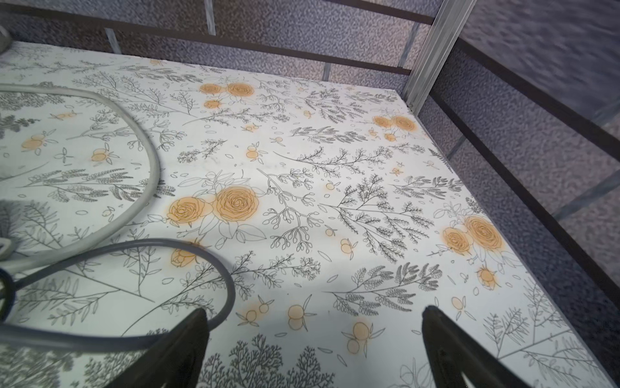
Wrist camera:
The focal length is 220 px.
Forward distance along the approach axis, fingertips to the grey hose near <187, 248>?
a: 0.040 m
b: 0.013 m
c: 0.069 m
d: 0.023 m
c: 0.069 m
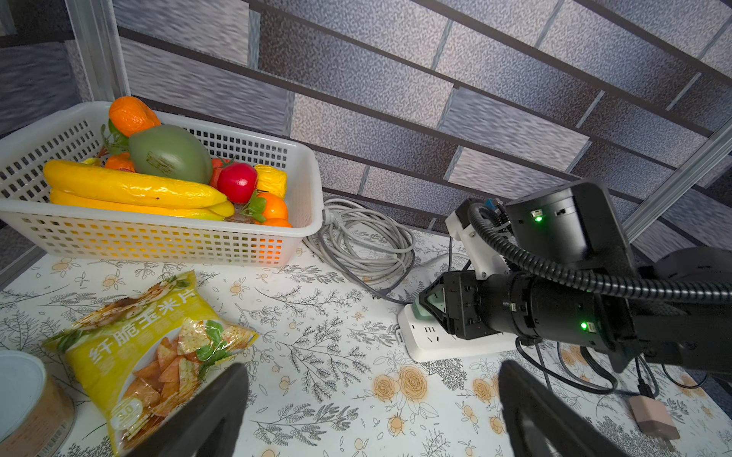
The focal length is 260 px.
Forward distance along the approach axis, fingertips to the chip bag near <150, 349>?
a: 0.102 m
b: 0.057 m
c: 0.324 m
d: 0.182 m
a: 0.102 m
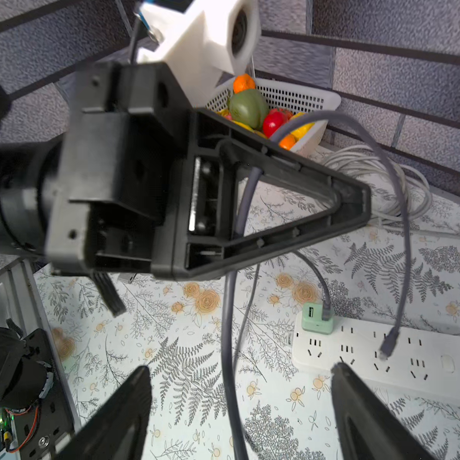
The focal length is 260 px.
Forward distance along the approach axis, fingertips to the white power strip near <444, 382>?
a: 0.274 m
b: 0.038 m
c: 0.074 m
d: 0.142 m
d: 0.142 m
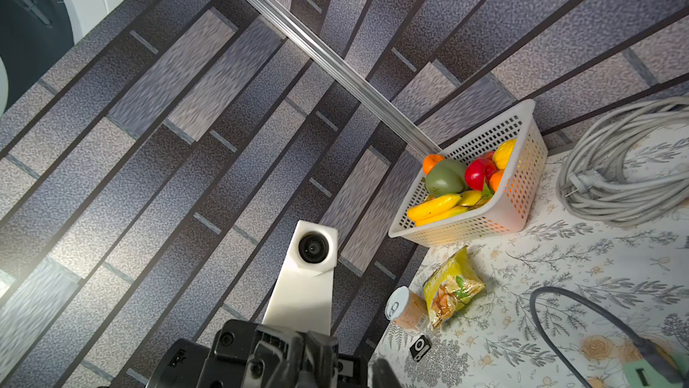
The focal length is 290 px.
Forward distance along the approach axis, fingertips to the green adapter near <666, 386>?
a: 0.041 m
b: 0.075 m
b: 0.075 m
